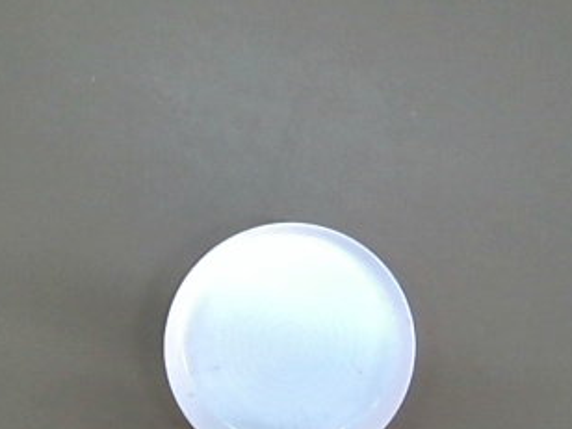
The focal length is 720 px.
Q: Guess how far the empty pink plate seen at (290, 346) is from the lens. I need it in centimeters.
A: 53.8 cm, roughly.
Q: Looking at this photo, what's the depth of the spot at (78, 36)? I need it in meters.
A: It's about 0.537 m away.
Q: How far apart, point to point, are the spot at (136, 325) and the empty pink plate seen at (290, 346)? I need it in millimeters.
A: About 118 mm, straight-line.
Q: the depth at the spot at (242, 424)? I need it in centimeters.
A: Looks like 54.3 cm.
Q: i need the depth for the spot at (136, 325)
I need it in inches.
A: It's 21.3 in away.
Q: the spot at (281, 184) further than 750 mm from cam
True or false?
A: False
